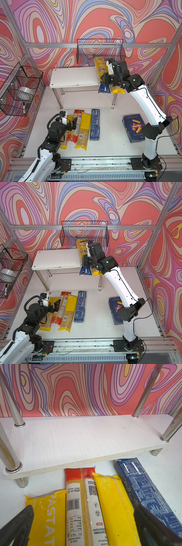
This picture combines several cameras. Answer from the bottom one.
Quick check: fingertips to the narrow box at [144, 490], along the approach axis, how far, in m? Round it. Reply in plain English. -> Counting only the direction the gripper points, the narrow box at [144, 490] is ahead of the jaw tips by 0.12 meters.
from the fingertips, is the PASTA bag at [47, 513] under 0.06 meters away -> no
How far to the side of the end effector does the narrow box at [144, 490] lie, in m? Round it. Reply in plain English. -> I need to move sideways to line up with the narrow box at [144, 490], and the move is 0.15 meters right.
